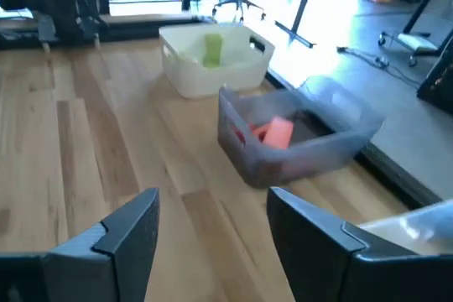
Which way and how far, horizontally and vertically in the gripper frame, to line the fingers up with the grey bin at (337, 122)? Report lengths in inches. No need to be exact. Right 9 in, down 2 in
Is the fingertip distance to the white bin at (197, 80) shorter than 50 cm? Yes
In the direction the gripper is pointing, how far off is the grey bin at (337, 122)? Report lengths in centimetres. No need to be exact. 32 cm
